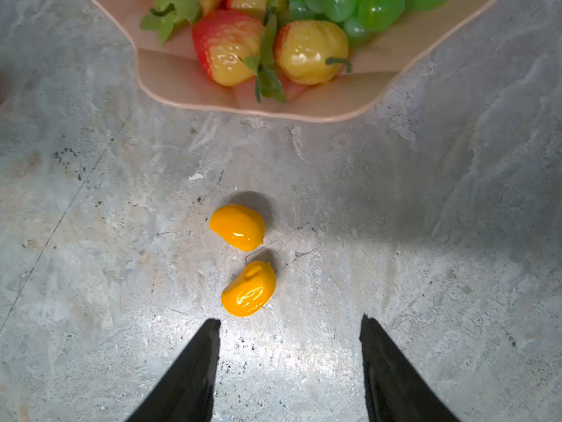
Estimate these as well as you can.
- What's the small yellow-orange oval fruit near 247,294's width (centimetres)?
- about 2.5 centimetres
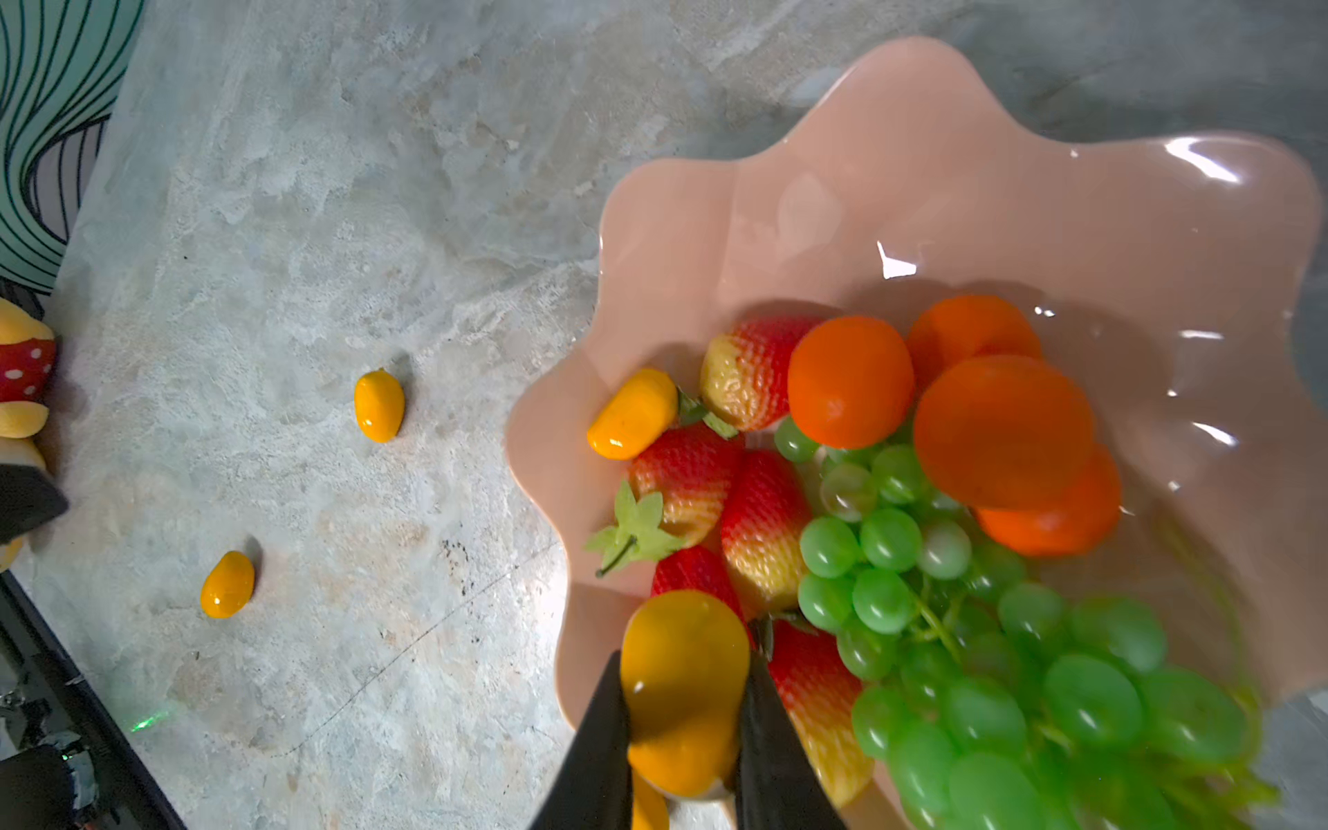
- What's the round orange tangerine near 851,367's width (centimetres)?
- about 3.9 centimetres
